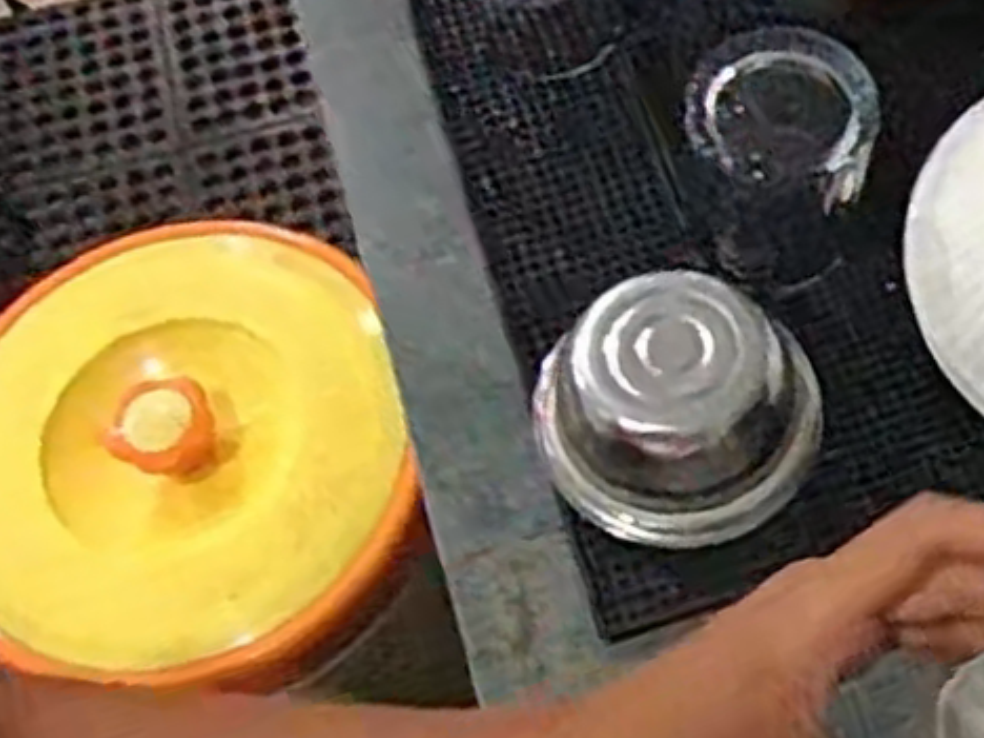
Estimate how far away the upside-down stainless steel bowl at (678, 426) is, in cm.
58.2
